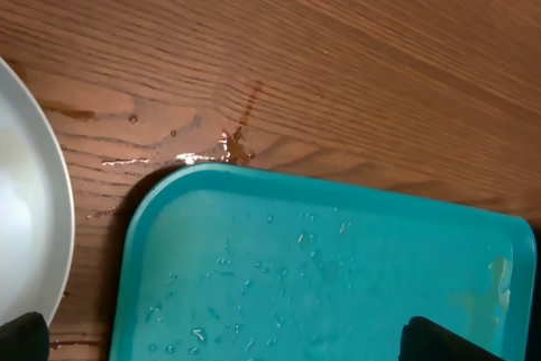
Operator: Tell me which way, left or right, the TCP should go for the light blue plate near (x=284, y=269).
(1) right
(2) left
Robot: 1
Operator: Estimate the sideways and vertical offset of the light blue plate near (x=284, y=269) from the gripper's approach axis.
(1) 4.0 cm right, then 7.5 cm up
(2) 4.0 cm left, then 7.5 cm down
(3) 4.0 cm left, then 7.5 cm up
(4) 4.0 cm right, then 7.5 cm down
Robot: 4
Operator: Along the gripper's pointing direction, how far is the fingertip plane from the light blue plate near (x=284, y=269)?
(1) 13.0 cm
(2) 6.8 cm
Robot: 1
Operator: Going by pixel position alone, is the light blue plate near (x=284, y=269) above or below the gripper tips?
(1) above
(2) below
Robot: 1
